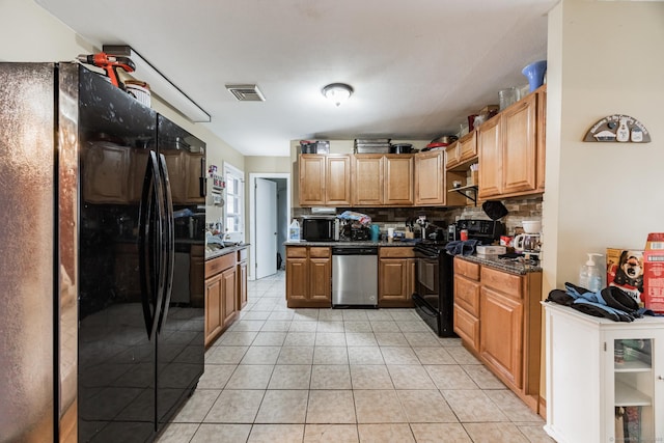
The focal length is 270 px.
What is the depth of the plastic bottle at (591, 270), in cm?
150.7
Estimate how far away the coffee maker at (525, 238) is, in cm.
213.8
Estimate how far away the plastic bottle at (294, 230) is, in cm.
427.0
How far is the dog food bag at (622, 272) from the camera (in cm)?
140.6
